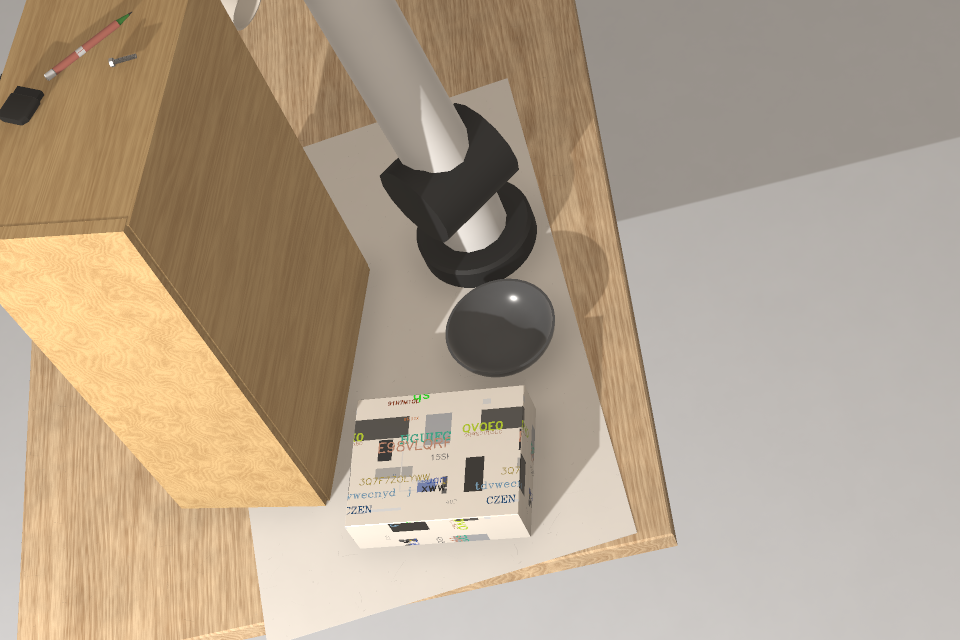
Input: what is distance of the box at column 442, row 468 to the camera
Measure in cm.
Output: ~189 centimeters
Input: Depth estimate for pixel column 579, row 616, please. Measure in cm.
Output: ~256 centimeters
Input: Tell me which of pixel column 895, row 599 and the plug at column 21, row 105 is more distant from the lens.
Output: pixel column 895, row 599
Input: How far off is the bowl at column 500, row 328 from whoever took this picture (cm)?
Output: ~203 centimeters
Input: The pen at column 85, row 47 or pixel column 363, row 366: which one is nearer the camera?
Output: the pen at column 85, row 47
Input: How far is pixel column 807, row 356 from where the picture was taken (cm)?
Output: ~269 centimeters
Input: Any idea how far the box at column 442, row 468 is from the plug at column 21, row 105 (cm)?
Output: ~58 centimeters
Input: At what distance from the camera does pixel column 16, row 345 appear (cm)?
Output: ~312 centimeters
